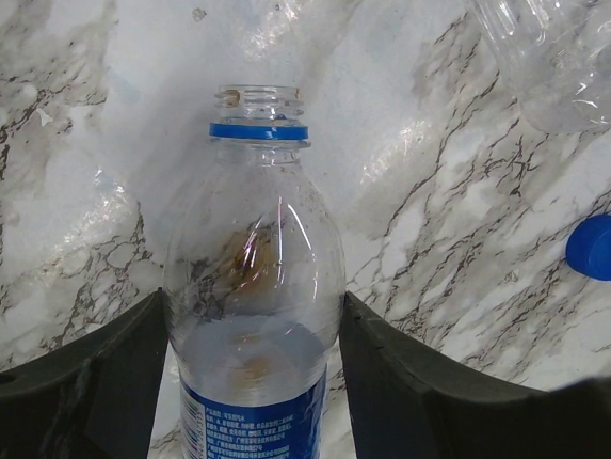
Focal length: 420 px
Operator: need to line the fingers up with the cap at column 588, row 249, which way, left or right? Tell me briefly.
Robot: Right for the cap at column 588, row 249.
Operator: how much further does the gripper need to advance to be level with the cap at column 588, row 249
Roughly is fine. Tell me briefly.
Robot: Approximately 4 centimetres.
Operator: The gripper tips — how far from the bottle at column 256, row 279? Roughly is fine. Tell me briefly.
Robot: Roughly 3 centimetres.
